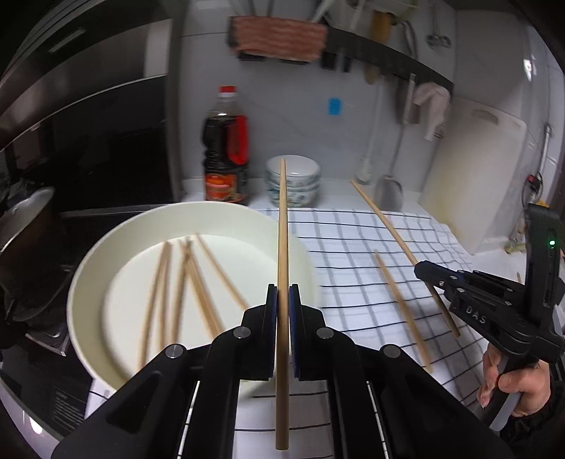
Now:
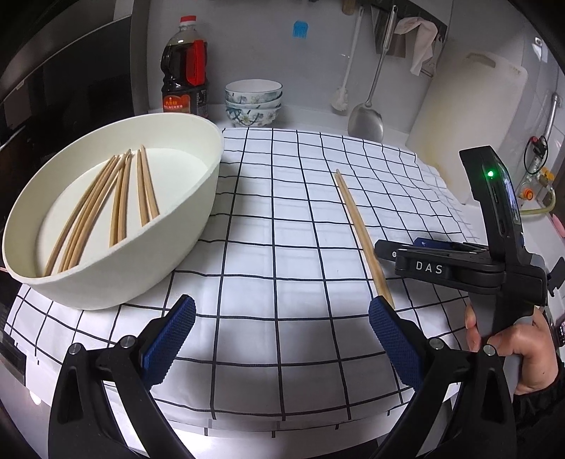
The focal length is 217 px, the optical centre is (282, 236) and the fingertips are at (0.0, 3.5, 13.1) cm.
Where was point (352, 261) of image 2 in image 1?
[399, 333]
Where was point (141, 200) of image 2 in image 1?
[230, 292]
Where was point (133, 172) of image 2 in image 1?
[203, 263]
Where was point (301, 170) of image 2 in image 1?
[346, 254]
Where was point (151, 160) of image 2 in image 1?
[214, 250]
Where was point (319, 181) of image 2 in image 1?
[364, 264]
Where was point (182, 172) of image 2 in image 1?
[253, 267]
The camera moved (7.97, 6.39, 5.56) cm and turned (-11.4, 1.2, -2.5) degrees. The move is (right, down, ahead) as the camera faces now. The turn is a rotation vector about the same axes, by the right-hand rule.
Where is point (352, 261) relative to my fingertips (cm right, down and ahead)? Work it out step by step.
Match in image 1: (399, 333)
Lens distortion: too large to triangulate
Depth ≈ 22.0 cm
Right of the camera ≈ 7.4 cm
Down from the camera ≈ 2.7 cm
From the fingertips = (right, down, depth) - fingertips = (7.4, 2.7, 22.0) - (0.0, 3.5, 13.1) = (7.4, -0.8, 8.9) cm
Between the fingers? no
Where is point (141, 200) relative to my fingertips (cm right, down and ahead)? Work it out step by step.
Match in image 1: (230, 292)
Lens distortion: too large to triangulate
Depth ≈ 19.4 cm
Right of the camera ≈ -15.1 cm
Down from the camera ≈ -3.8 cm
From the fingertips = (right, down, depth) - fingertips = (-15.1, -3.8, 19.4) - (0.0, 3.5, 13.1) = (-15.1, -7.3, 6.3) cm
Between the fingers? no
